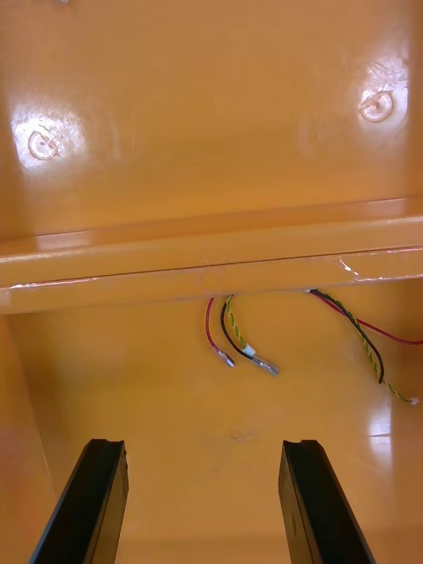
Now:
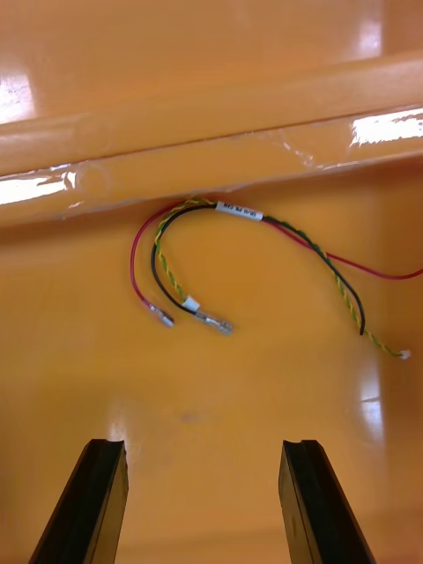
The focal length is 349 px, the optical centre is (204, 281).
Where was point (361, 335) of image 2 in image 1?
[380, 383]
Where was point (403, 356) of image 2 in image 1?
[412, 402]
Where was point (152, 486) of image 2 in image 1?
[201, 492]
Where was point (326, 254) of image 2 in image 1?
[356, 320]
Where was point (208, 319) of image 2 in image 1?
[261, 363]
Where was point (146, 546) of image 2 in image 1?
[190, 543]
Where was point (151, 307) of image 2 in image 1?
[218, 352]
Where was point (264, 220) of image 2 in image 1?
[311, 292]
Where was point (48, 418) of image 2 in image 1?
[125, 430]
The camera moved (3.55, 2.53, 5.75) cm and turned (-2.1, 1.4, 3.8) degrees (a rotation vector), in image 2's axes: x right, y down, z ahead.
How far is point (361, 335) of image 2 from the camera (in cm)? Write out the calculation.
Same point in image 1: (380, 383)
Lens distortion: small
With the camera's turn undone = (380, 383) rotated by (2.1, -1.4, -3.8) degrees = (374, 357)
Shift in y = 357 - 335 = 22 px
Pixels from centre = 357 - 281 = 76 px
Depth = (focal length × move down - pixels from centre × move ahead) / shift = (349 × 2.53 - 76 × 5.75) / 22 = (882.97 - 437) / 22 = 445.97 / 22 = 20.3 cm
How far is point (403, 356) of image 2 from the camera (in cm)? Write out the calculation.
Same point in image 1: (412, 402)
Lens distortion: small
With the camera's turn undone = (412, 402) rotated by (2.1, -1.4, -3.8) degrees = (405, 373)
Shift in y = 373 - 356 = 17 px
Pixels from centre = 373 - 281 = 92 px
Depth = (focal length × move down - pixels from centre × move ahead) / shift = (349 × 2.53 - 92 × 5.75) / 17 = (882.97 - 529) / 17 = 353.97 / 17 = 20.8 cm
